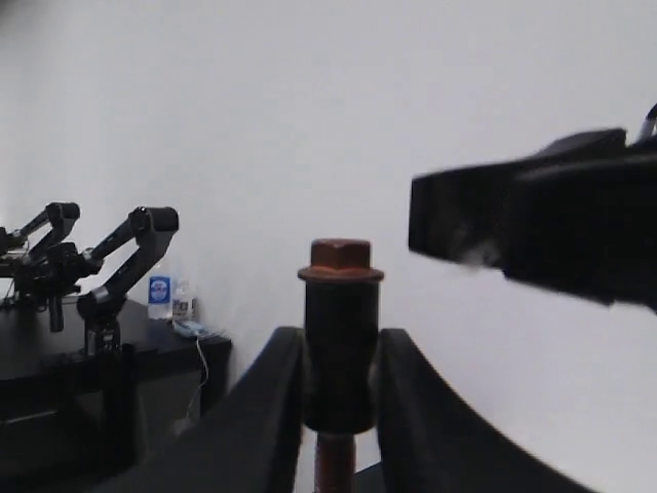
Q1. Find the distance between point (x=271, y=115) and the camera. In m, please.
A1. Approx. 1.246 meters

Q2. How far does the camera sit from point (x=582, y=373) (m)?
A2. Approx. 0.707 meters

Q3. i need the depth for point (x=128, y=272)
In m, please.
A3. Approx. 1.215 meters

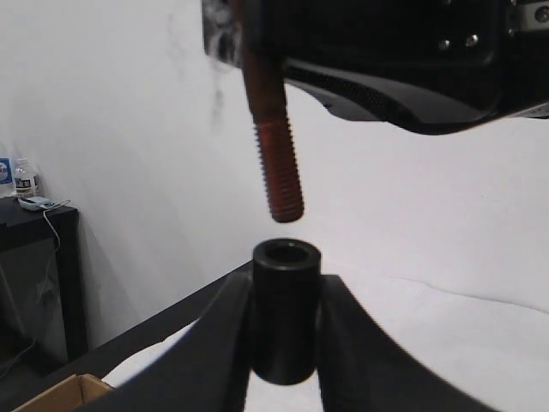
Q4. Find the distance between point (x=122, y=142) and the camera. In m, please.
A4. Approx. 1.165 meters

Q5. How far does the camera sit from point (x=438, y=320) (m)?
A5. Approx. 0.661 meters

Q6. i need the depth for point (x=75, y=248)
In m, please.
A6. Approx. 1.437 meters

